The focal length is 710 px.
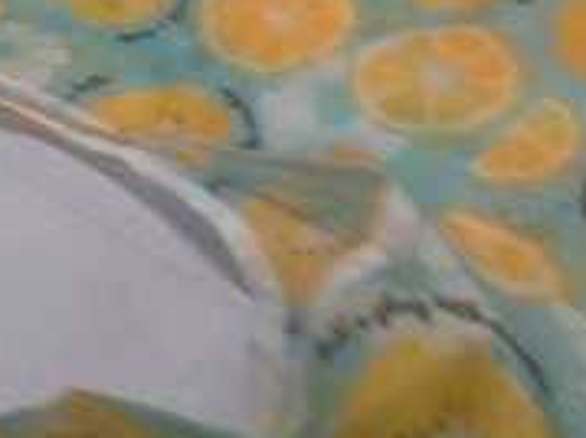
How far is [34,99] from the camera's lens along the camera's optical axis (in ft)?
0.718

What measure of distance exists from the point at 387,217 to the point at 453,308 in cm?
2.5

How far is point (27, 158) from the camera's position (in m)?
0.215

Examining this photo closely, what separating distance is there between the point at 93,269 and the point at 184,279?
0.026 metres

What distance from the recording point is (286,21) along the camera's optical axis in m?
0.245

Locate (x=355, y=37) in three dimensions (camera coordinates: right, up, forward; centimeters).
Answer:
(1.9, 5.8, 23.9)

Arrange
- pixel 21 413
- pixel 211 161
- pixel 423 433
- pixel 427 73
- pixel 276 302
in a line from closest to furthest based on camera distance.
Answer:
pixel 423 433, pixel 21 413, pixel 276 302, pixel 211 161, pixel 427 73

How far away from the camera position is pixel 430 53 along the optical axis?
23.3 centimetres

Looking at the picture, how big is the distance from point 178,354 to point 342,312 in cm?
6.1

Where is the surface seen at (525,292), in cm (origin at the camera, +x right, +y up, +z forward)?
(5.0, -1.6, 16.2)

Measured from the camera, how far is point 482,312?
135 mm

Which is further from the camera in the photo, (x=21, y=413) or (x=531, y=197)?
(x=531, y=197)

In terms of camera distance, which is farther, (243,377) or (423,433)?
(243,377)

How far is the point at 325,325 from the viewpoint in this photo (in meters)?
0.127

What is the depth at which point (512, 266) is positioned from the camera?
181 mm

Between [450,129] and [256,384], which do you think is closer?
[256,384]

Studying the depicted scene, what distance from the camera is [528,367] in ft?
0.435

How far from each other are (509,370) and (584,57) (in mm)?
130

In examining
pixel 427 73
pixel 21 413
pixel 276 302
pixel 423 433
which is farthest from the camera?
pixel 427 73

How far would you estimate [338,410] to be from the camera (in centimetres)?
11.0

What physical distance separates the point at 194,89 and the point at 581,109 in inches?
4.38

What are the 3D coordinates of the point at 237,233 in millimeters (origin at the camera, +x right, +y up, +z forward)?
(-15, -4, 184)

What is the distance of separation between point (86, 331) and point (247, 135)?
76 mm
